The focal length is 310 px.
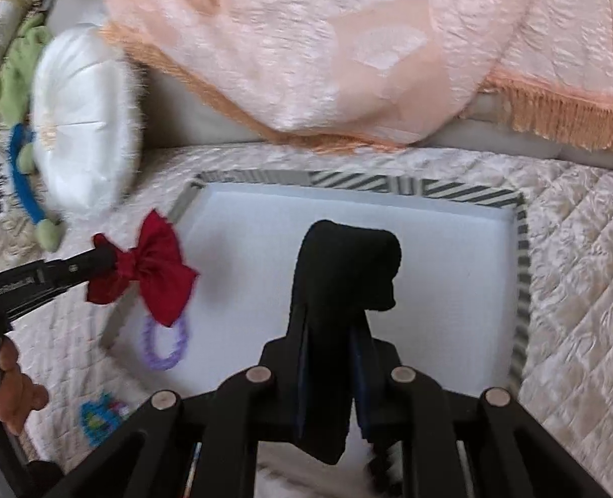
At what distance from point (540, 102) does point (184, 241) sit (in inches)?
15.08

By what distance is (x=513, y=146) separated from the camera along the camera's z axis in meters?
0.241

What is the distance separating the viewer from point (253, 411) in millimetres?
67

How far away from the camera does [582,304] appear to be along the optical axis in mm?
155

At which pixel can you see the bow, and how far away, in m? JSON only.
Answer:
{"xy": [152, 269], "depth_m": 0.209}

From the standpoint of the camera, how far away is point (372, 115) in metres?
0.260

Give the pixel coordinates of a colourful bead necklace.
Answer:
[99, 420]

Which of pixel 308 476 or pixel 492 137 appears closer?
pixel 308 476

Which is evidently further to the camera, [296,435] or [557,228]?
[557,228]

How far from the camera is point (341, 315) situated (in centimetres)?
11.0

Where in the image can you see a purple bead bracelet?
[165, 340]

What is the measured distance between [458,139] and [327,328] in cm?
25.5

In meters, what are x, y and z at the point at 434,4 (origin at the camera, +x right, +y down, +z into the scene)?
(0.096, -0.187, 0.165)

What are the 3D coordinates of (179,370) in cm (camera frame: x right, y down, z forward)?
(-11.2, 10.8, 24.1)

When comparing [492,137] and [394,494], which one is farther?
[492,137]

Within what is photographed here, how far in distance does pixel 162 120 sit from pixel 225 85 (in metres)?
0.278

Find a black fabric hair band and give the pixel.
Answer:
(349, 254)

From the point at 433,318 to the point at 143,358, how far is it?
0.264 meters

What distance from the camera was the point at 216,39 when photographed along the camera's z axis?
0.841 feet

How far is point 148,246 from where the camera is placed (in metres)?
0.210

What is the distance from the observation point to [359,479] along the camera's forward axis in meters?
0.155

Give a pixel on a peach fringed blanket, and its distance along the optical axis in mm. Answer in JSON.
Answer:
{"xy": [364, 18], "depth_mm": 207}
